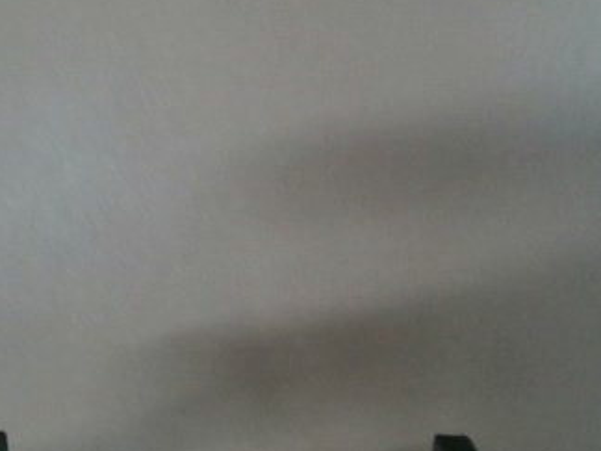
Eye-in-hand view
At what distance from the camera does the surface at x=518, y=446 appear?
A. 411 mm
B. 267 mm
B
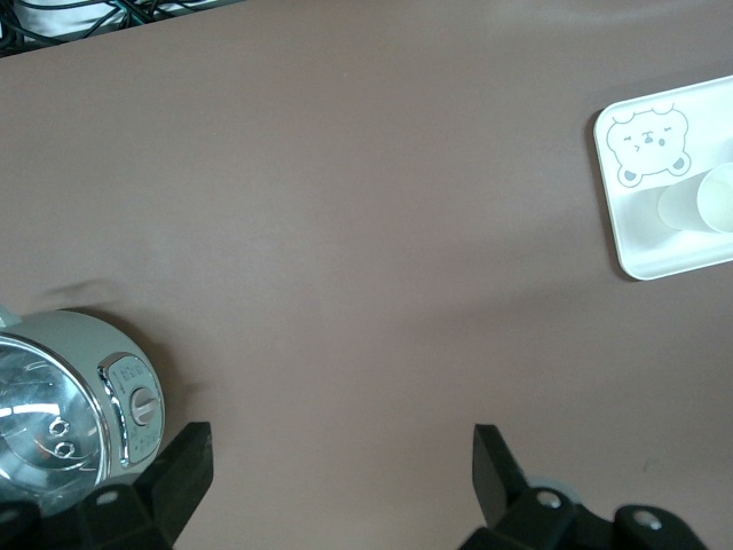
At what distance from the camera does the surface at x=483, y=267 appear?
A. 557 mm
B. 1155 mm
A
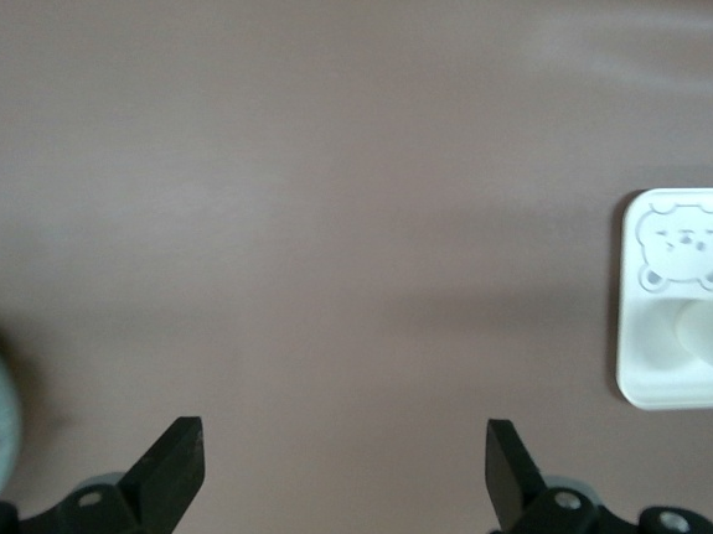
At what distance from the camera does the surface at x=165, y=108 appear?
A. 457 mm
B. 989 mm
A
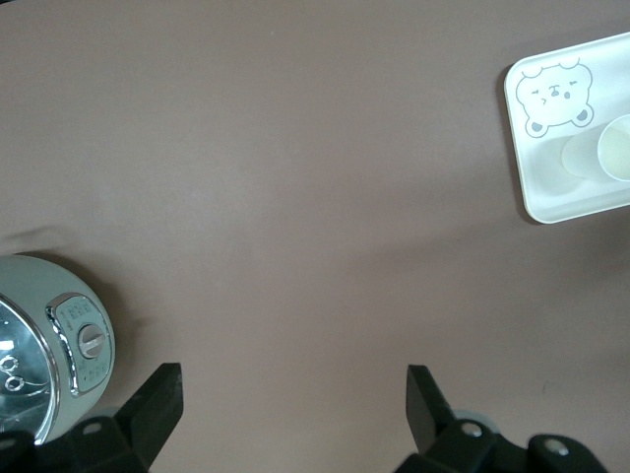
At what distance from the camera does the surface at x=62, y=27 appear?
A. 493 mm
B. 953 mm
A
